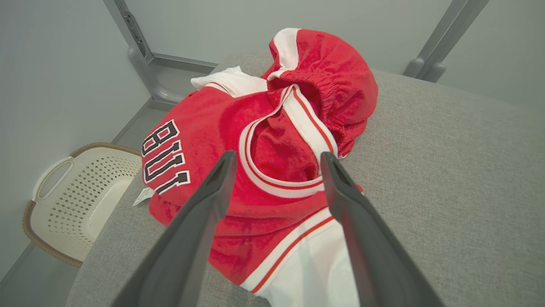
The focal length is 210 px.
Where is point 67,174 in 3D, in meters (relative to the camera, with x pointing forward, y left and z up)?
(0.489, 0.505, -0.067)

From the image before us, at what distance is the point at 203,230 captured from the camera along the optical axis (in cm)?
6.6

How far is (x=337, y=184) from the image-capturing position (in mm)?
84

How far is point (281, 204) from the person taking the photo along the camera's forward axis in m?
0.173

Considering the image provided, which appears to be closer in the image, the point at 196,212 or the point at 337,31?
the point at 196,212

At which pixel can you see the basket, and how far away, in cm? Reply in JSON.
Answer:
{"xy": [84, 201], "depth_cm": 53.6}

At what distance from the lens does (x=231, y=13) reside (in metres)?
0.646

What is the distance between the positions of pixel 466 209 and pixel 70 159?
76.2cm

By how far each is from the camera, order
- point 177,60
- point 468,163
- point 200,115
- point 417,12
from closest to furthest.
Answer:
point 200,115 → point 468,163 → point 417,12 → point 177,60

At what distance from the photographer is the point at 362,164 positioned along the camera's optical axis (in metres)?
0.251

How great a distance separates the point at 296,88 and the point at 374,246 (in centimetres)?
17.0

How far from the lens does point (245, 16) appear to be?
2.106ft

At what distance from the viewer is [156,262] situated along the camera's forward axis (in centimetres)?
5.4

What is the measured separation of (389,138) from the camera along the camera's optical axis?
0.274m

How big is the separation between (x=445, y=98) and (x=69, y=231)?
0.859m

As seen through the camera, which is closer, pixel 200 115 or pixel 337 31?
pixel 200 115

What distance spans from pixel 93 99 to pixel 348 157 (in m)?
0.621

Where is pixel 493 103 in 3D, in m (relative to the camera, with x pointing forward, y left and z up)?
(0.336, -0.375, 0.074)
